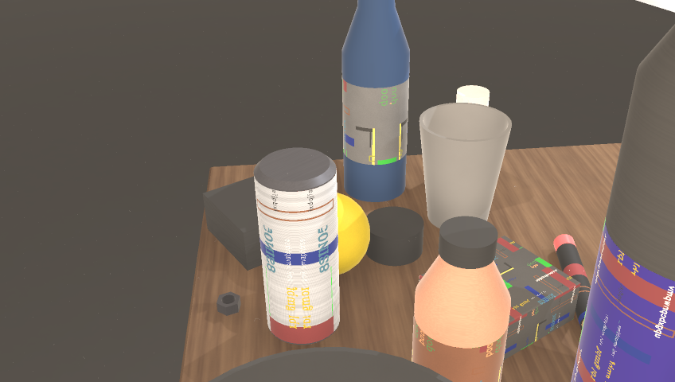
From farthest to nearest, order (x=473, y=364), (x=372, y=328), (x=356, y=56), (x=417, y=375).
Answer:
(x=356, y=56)
(x=372, y=328)
(x=473, y=364)
(x=417, y=375)

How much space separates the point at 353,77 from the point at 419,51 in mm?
2916

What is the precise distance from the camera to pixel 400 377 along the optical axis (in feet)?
1.157

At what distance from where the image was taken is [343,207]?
0.533 meters

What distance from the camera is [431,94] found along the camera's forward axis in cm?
297.2

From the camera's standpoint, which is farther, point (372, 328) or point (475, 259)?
point (372, 328)

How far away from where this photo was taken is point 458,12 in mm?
3976

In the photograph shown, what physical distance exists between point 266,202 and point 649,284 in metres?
0.225

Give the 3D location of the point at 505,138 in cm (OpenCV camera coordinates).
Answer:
(13.7, -4.3, 56.8)

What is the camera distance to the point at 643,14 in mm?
3870

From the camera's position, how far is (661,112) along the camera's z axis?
0.929 feet

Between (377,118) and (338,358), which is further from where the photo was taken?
(377,118)

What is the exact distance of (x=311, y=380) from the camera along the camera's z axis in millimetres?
365

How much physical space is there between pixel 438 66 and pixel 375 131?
271.8 cm

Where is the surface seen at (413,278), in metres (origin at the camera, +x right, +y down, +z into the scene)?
(0.061, 0.070, 0.558)

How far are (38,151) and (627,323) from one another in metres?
2.581

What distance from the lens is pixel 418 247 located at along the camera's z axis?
574mm
